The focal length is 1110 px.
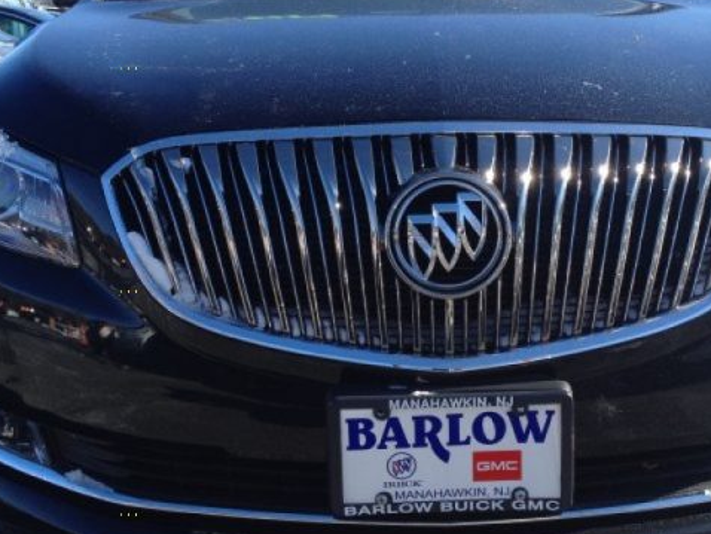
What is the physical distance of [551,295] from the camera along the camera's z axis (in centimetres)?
172

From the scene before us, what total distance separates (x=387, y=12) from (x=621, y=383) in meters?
1.05

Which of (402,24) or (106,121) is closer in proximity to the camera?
(106,121)

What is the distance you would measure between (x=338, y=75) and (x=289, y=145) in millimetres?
220

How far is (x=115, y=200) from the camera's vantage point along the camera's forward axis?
1775 mm

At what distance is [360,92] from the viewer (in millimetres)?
1810

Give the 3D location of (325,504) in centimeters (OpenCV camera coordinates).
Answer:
(-5, 38, 179)

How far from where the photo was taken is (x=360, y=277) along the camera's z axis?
1713 mm

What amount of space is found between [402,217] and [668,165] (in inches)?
17.1

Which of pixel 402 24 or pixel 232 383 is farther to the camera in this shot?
pixel 402 24

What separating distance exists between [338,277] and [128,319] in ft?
1.11

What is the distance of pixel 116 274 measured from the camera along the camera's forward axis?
1776 mm

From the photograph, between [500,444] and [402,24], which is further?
[402,24]

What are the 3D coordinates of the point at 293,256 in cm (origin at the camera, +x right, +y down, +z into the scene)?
(-9, -2, 172)

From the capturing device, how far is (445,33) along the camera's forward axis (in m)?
2.13

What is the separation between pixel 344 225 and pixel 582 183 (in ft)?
1.23

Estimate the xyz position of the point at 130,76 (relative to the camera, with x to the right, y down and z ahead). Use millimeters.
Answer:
(-400, -339, 1983)

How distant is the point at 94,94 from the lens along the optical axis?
193cm

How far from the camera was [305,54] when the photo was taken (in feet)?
6.63

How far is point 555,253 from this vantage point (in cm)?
171

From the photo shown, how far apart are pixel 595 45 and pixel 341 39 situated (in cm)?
48
